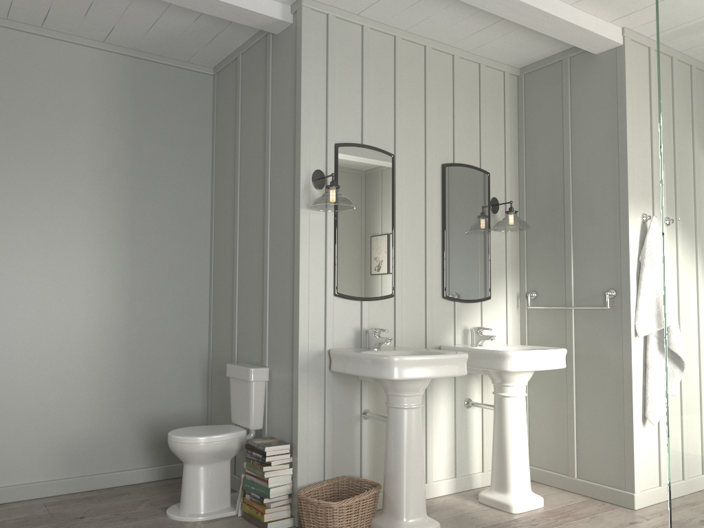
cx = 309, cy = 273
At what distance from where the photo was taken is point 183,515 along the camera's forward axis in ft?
10.5

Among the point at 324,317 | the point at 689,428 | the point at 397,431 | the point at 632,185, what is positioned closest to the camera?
the point at 689,428

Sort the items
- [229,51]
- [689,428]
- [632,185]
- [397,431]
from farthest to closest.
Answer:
[229,51] > [632,185] > [397,431] > [689,428]

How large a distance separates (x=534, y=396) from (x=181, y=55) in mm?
3243

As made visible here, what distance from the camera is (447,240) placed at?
12.3 feet

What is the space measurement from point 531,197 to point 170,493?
3.00 metres

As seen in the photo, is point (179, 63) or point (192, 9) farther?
point (179, 63)

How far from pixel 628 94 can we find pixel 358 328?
211cm

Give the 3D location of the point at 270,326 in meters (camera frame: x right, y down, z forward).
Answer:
(-0.22, 0.30, 3.43)

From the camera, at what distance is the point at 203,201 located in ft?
13.7

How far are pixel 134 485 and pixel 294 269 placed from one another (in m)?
1.79

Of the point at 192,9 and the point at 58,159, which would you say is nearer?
the point at 192,9

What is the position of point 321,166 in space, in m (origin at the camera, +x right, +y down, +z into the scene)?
(0.07, -0.58, 3.28)

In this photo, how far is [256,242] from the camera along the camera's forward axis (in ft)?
11.9

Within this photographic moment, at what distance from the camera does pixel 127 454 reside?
3815 mm

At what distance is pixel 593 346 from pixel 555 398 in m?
0.43

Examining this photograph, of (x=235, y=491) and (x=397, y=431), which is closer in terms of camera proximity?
(x=397, y=431)

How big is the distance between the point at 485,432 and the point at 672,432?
8.03ft

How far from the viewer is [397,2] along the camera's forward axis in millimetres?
3300

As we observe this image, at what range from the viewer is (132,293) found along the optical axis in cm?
388

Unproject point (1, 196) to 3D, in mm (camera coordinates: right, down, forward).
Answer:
(-1772, -440, 3492)

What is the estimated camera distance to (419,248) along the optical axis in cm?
364

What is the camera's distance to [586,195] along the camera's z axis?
3.75 m
